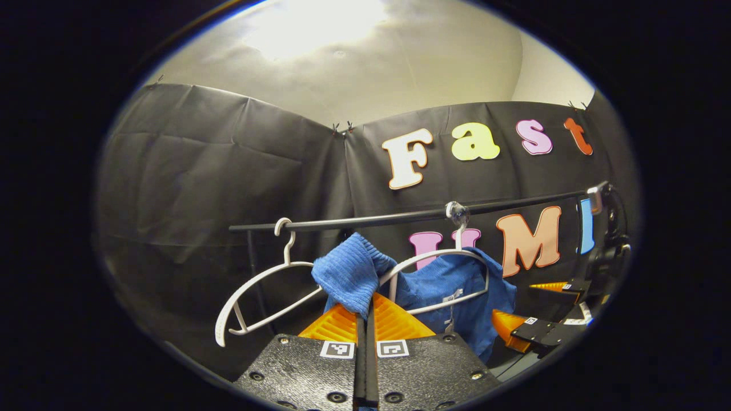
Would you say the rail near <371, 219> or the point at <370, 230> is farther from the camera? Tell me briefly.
The point at <370, 230> is more distant.
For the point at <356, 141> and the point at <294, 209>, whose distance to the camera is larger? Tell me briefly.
That would be the point at <356, 141>.
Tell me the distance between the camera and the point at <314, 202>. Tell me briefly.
Around 0.771 m.
